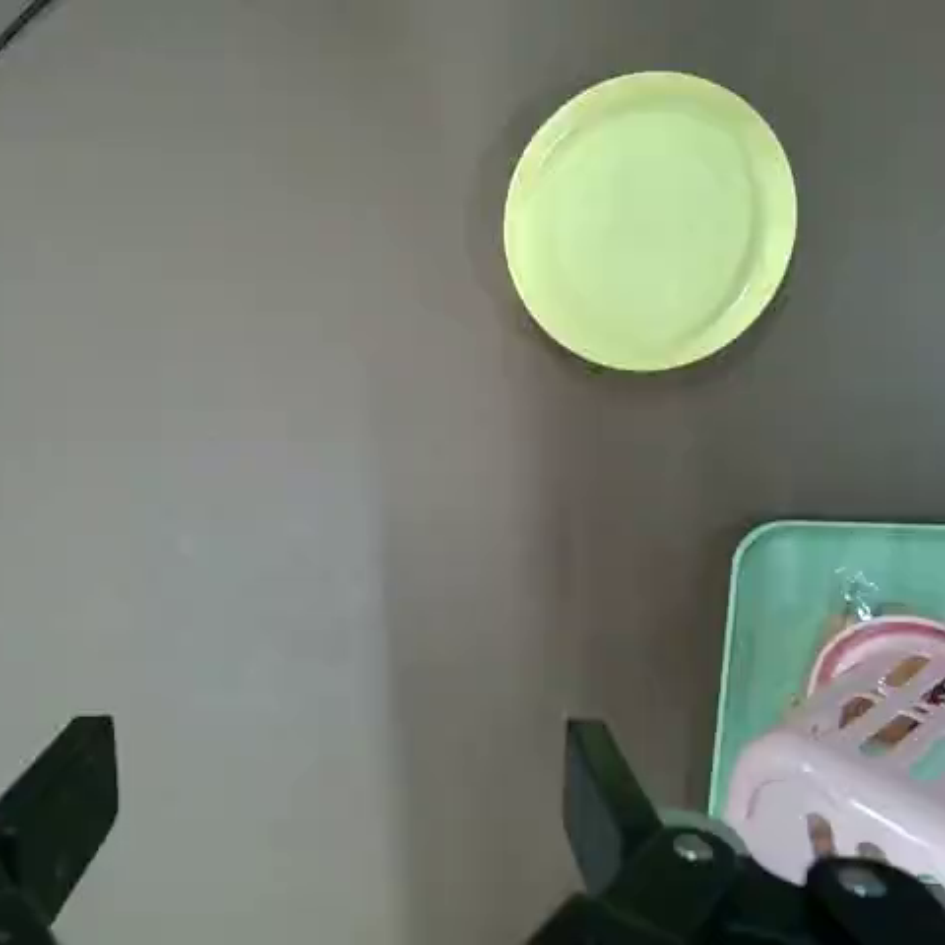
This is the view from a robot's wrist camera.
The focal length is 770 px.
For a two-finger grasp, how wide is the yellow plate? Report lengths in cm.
18.6 cm
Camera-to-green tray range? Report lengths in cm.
52.9 cm
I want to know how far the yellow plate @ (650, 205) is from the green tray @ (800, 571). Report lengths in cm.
27.2 cm
